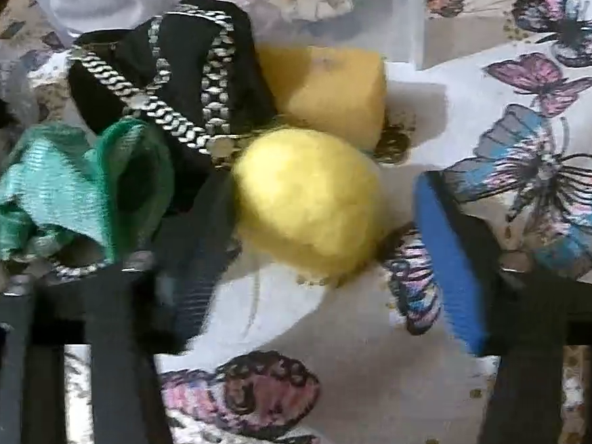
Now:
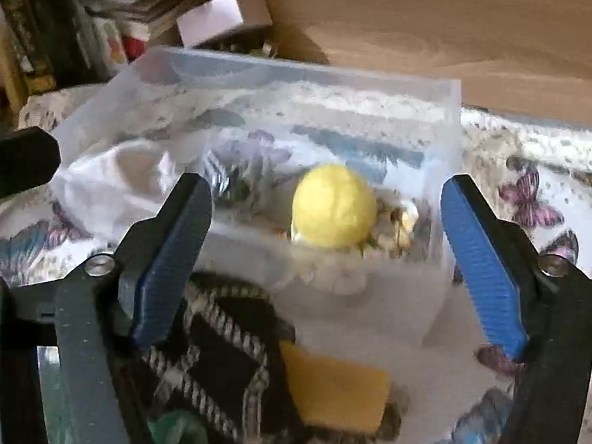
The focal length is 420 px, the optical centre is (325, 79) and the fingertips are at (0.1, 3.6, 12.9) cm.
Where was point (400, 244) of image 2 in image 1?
out of view
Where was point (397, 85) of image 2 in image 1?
out of view
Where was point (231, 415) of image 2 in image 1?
[197, 117]
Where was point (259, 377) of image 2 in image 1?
[224, 74]
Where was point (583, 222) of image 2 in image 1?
out of view
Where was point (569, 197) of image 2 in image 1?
out of view
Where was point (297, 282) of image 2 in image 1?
[278, 24]
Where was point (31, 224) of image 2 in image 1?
[20, 56]
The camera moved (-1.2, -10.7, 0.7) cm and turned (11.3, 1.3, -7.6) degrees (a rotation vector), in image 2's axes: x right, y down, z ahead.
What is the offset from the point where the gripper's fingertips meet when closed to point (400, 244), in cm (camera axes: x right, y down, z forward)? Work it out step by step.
Same point in image 1: out of view, so can't triangulate
Estimated depth ≈ 23.0 cm
Right of the camera ≈ 4.4 cm
Down from the camera ≈ 9.7 cm
Offset = (right, down, depth) - fingertips = (4.4, 9.7, 23.0) - (0.1, 3.6, 12.9) = (4.3, 6.1, 10.1) cm
Between the fingers? no
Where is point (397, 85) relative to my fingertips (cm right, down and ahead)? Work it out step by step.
Same point in image 1: out of view, so can't triangulate
Estimated depth ≈ 29.7 cm
Right of the camera = (x - centre x) × depth / focal length = (397 - 325) × 29.7 / 420 = 5.1 cm
Down from the camera = (y - centre y) × depth / focal length = (85 - 79) × 29.7 / 420 = 0.4 cm
Offset = (right, down, depth) - fingertips = (5.1, 0.4, 29.7) - (0.1, 3.6, 12.9) = (5.0, -3.2, 16.8) cm
Between the fingers? no
